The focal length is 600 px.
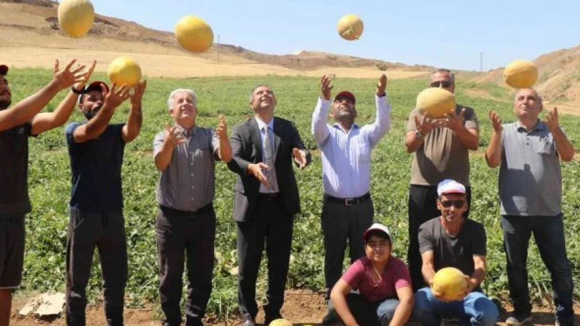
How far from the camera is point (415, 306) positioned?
4.84m

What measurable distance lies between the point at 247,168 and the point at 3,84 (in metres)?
1.96

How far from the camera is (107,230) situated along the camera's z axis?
15.7ft

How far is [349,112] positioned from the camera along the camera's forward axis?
18.2 ft

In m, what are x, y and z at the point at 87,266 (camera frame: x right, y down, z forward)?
(-1.62, 0.83, 4.78)

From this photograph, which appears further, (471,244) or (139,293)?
(139,293)

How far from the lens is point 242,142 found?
5244 millimetres

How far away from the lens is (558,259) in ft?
17.3

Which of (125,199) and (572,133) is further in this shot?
(572,133)

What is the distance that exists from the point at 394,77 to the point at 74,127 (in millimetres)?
66292

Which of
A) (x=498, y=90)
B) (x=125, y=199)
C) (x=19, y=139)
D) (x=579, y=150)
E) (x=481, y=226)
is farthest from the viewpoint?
(x=498, y=90)

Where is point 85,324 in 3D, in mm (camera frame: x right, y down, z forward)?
(-1770, 1399, 5183)

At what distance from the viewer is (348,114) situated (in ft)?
18.1

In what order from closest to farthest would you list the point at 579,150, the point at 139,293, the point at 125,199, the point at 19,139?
1. the point at 19,139
2. the point at 139,293
3. the point at 125,199
4. the point at 579,150

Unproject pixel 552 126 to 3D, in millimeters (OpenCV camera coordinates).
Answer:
(2211, -306, 5087)

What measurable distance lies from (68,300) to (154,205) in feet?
13.1

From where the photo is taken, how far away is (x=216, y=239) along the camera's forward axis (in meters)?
7.32

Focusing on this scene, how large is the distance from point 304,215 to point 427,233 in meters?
3.66

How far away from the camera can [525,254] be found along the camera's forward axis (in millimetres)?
5401

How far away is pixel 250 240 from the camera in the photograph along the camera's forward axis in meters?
5.23

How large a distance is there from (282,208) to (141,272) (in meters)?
1.93

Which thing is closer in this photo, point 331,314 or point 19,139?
point 19,139

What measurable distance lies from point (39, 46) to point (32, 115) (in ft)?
233
